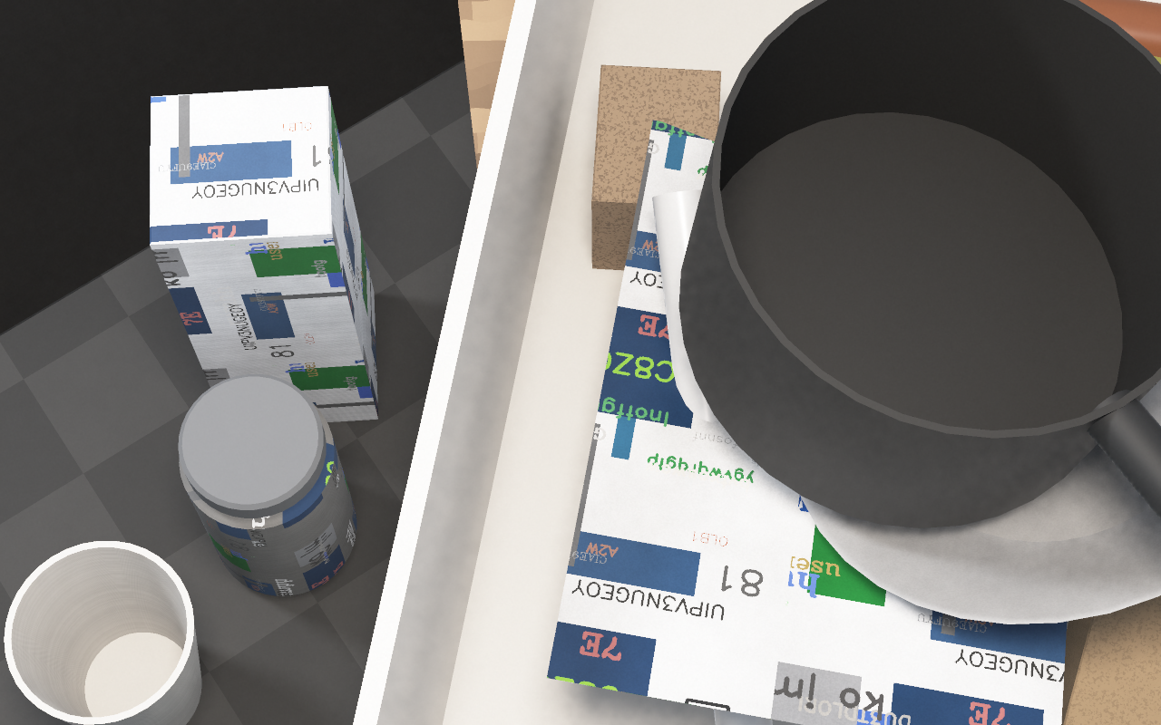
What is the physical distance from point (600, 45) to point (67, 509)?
14.21 inches

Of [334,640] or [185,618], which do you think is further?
[334,640]

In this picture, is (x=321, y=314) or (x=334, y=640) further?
(x=334, y=640)

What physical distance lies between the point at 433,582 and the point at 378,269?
0.26 metres

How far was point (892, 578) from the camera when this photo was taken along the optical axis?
37.48 inches

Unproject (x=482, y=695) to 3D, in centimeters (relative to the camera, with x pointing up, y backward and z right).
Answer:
(-15.5, -108.0, -4.6)

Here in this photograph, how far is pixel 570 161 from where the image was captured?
1184 mm

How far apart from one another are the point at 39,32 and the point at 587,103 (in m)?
0.39

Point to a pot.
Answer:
(933, 256)

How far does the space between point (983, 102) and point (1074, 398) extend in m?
0.13

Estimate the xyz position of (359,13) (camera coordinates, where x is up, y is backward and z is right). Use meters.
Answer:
(0.241, -1.597, -0.152)

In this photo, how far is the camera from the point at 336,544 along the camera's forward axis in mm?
1072

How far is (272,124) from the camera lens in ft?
3.14

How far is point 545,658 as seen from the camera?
42.76 inches

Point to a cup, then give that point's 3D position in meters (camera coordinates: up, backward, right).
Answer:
(105, 638), at (-0.129, -1.085, -0.222)

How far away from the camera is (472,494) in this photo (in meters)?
1.04

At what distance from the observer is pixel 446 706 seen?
1.08 meters

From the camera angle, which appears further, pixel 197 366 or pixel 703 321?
pixel 197 366

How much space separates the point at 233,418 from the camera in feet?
3.28
